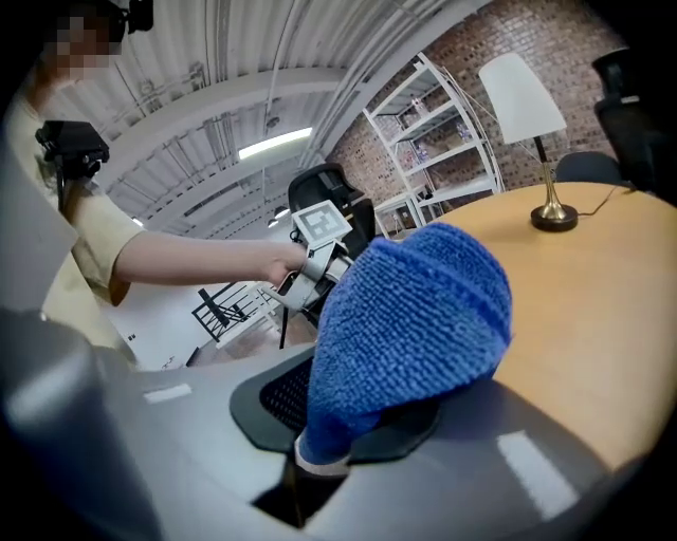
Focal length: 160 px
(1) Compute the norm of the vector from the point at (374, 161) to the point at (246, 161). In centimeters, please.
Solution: Approximately 249.9 centimeters.
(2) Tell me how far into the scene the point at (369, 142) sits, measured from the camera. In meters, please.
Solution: Approximately 2.432 meters.
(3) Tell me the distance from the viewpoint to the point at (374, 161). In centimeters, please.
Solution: Approximately 263.2 centimeters.
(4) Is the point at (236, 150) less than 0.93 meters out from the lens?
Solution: No.
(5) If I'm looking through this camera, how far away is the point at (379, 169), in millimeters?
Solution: Approximately 2697 millimeters.
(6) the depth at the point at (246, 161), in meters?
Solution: Approximately 2.586 meters.
